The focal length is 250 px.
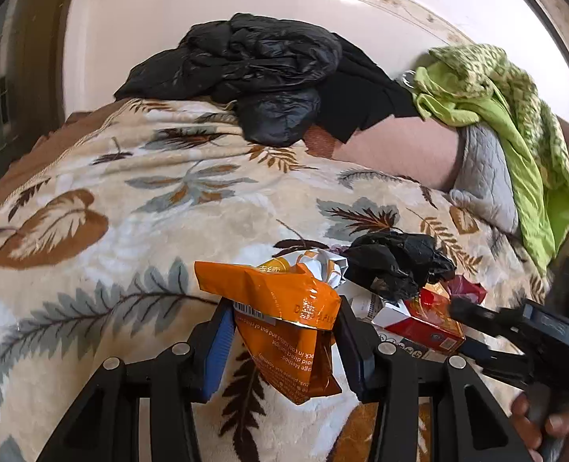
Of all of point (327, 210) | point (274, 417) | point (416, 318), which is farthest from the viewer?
point (327, 210)

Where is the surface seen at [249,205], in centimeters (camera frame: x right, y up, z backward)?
(-3.7, 2.8, -26.3)

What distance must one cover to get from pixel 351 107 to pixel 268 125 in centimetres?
20.7

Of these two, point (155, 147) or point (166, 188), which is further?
point (155, 147)

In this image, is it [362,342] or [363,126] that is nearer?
[362,342]

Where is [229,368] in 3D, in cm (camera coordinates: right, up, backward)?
(-3.7, -9.1, -14.3)

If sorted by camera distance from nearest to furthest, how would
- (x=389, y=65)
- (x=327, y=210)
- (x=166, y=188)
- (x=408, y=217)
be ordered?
(x=166, y=188) < (x=327, y=210) < (x=408, y=217) < (x=389, y=65)

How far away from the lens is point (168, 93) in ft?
1.32

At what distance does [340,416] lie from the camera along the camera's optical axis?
0.426 ft

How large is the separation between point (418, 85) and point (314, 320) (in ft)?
2.31

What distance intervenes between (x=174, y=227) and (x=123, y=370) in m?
0.16

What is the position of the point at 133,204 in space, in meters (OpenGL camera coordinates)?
(-0.163, 0.030, -0.229)

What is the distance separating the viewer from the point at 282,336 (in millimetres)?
98

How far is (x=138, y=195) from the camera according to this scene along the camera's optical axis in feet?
0.79

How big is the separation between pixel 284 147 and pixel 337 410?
0.42m

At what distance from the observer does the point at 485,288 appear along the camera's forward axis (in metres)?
0.28

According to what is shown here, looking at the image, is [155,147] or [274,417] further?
[155,147]

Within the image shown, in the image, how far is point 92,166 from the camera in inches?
9.94

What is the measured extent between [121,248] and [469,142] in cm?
79.8

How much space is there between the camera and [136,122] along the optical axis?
35.5 cm

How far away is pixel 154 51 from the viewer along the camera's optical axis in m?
0.52

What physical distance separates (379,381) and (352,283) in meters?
0.14

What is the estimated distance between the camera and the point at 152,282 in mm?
169
